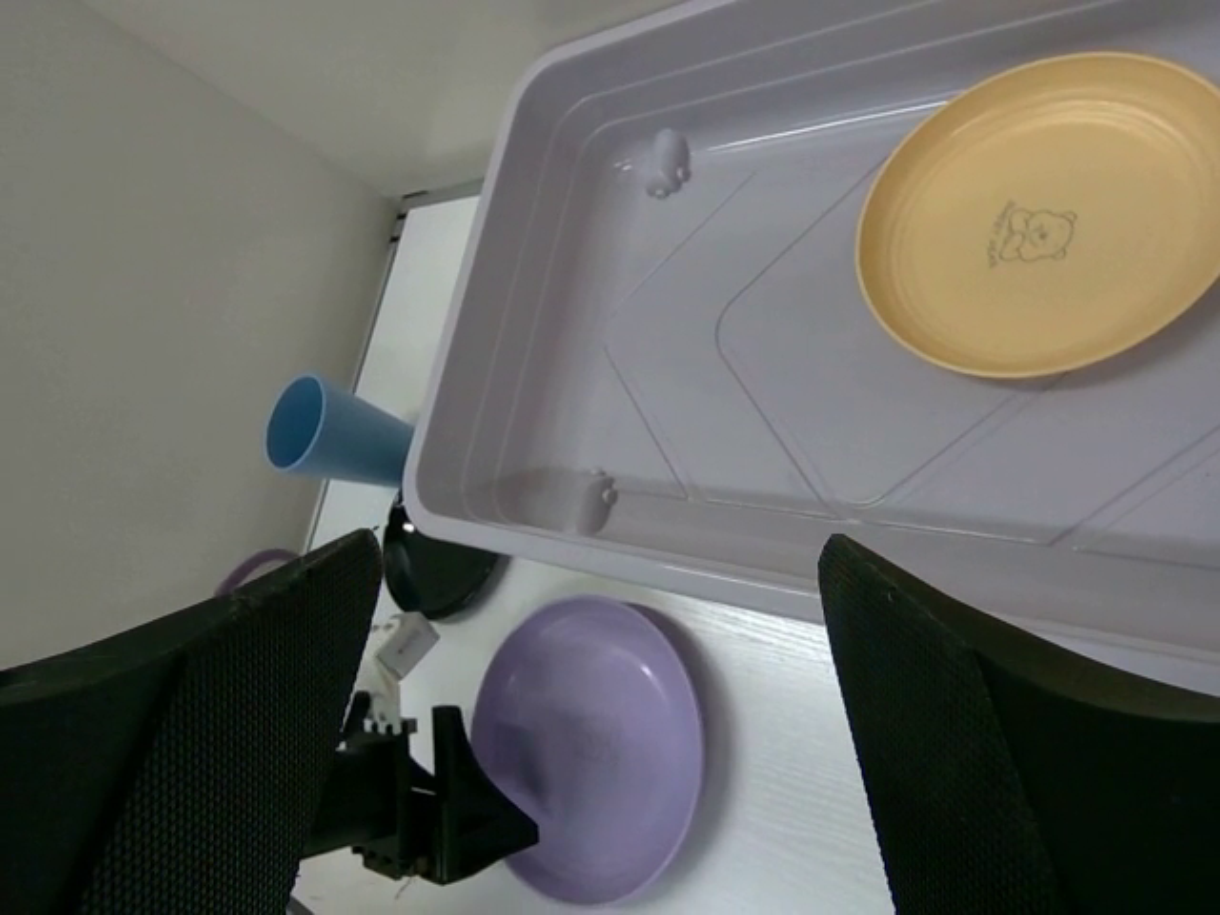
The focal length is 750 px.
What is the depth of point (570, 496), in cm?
58.3
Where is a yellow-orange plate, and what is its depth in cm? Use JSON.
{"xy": [1039, 227], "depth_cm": 43.2}
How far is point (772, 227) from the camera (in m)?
0.553
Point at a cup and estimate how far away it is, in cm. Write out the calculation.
Position in the image: (325, 433)
Edge pixels: (328, 476), (348, 393)
Size in pixels = sqrt((348 - 328)^2 + (476 - 393)^2) = 85 px
Physical size ≈ 7.3 cm
Depth = focal length * physical size / size in pixels = 750 * 7.3 / 85 = 64.4 cm
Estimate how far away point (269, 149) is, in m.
0.794
